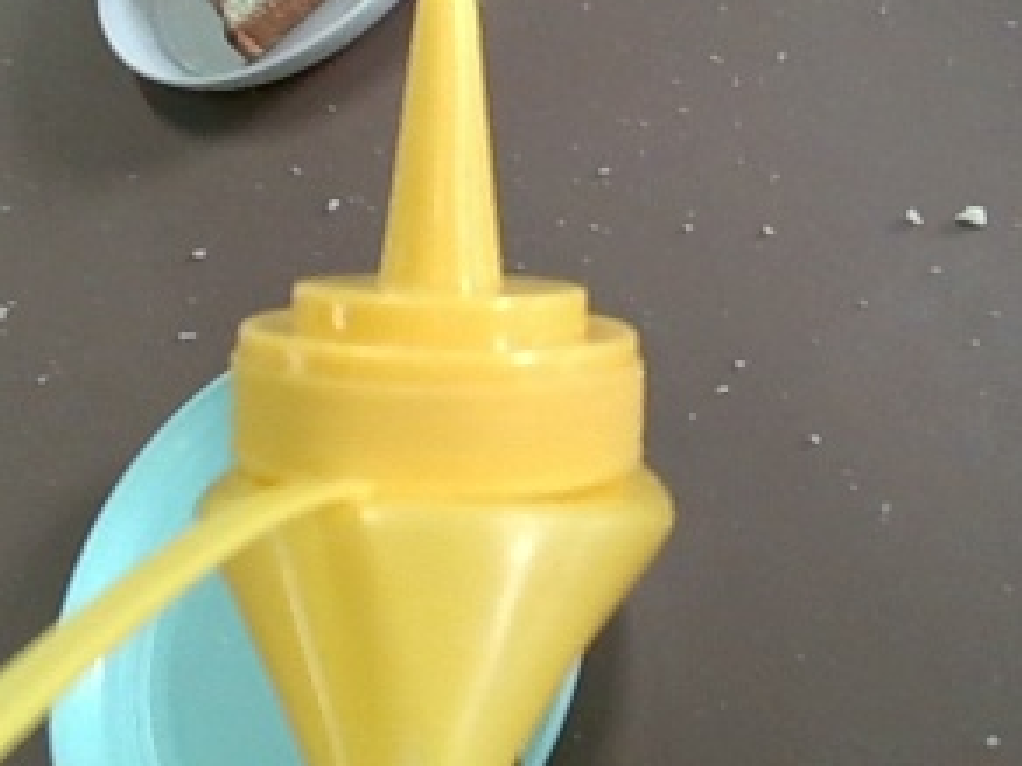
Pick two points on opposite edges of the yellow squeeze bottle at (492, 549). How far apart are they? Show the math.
Physical size ≈ 4.1 cm
Edges: (243, 609), (671, 506)
Size in pixels = √((671 − 243)² + (609 − 506)²) = 440 px
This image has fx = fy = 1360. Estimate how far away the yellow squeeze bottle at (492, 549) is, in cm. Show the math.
Depth = focal length × physical size / size in pixels = 1360 × 4.1 / 440 = 12.7 cm
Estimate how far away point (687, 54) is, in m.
0.481
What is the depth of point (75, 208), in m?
0.599
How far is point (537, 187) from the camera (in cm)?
48.6
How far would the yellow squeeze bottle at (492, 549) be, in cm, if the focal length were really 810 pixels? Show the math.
Depth = focal length × physical size / size in pixels = 810 × 4.1 / 440 = 7.5 cm
